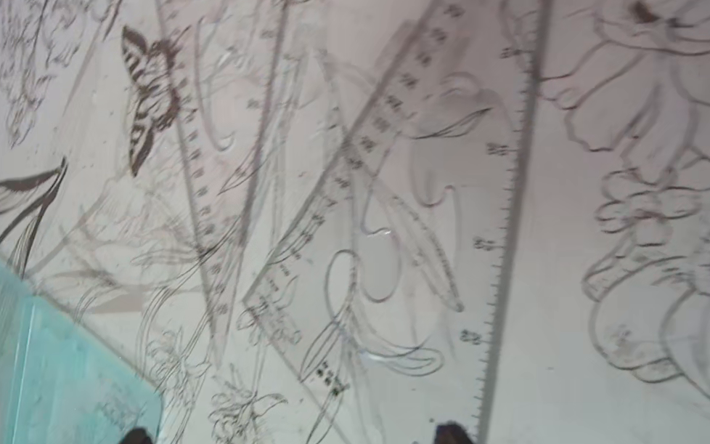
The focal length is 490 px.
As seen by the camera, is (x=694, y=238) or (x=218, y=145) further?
(x=218, y=145)

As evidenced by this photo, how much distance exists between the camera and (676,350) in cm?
16.6

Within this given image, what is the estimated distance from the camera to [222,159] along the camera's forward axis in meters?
0.254

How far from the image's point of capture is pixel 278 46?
232 mm

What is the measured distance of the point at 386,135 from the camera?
0.208m

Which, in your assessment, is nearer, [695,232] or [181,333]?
[695,232]

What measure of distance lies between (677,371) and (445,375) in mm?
73

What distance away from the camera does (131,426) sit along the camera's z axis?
0.971 feet

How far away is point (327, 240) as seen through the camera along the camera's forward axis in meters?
0.224

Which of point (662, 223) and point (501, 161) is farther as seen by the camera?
point (501, 161)

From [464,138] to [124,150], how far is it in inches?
8.49

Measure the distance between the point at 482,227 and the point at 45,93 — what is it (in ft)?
1.092

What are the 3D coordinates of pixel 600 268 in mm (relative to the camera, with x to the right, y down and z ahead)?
(79, 13, 174)

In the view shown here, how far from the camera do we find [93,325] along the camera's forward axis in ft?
1.033

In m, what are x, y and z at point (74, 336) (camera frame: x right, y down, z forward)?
(-0.196, 0.074, 0.324)

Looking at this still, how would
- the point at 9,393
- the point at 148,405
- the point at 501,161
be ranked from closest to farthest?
the point at 501,161 < the point at 148,405 < the point at 9,393

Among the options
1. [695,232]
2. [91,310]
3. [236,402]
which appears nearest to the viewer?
[695,232]

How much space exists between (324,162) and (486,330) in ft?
0.307

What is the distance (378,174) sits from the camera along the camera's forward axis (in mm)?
211

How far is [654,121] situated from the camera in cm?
16.5

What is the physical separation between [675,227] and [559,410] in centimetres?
6.7

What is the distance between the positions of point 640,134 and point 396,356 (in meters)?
0.115

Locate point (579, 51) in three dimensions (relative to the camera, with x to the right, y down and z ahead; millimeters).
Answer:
(75, -55, 174)
